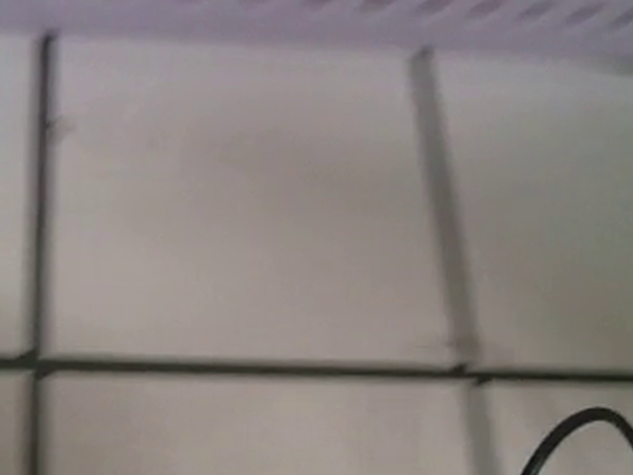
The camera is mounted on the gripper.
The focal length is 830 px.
> Give me the range from the camera to the spot at (336, 401). Measure in m.
0.181 m
> Say the depth of the spot at (317, 148). Measure in m.
0.208 m
> I'd like the distance from the camera to the spot at (88, 182). Measure in m.
0.182 m
> Given the spot at (323, 48) and the spot at (288, 328), return the one farther from the camera.
the spot at (323, 48)
> In this photo, does the spot at (136, 313) lie less than 0.1 m from the point the shot was taken from?
no
